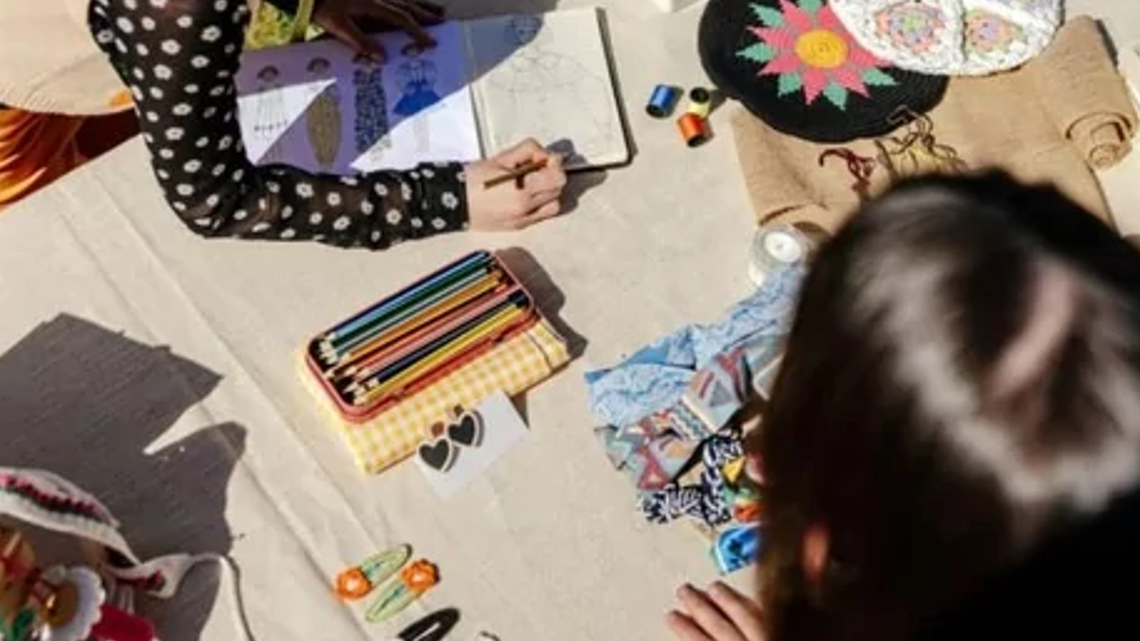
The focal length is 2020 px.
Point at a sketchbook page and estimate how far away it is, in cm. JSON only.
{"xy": [357, 106], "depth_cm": 192.2}
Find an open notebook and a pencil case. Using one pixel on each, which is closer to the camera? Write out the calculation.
Open notebook: pixel (440, 98), depth ≈ 193.0 cm
Pencil case: pixel (442, 387), depth ≈ 170.4 cm
Depths: 170.4 < 193.0
Answer: pencil case
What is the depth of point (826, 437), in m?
1.258
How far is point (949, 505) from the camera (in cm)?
120.3
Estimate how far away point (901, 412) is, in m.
1.211
